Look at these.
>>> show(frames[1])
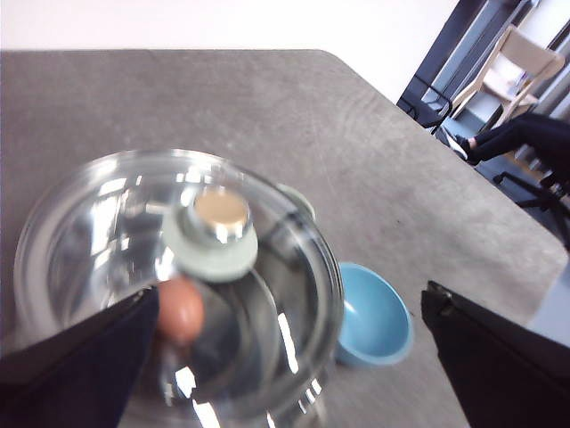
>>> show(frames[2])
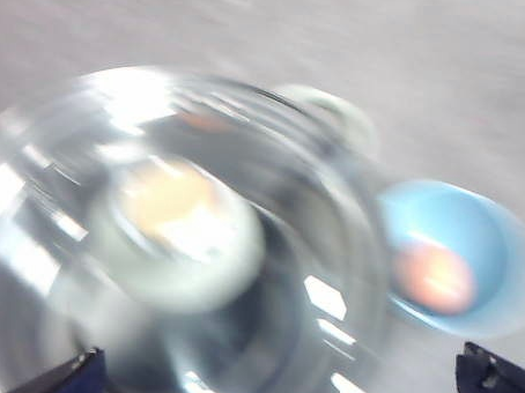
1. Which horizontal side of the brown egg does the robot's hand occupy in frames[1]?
Right.
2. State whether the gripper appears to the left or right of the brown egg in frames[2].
Left.
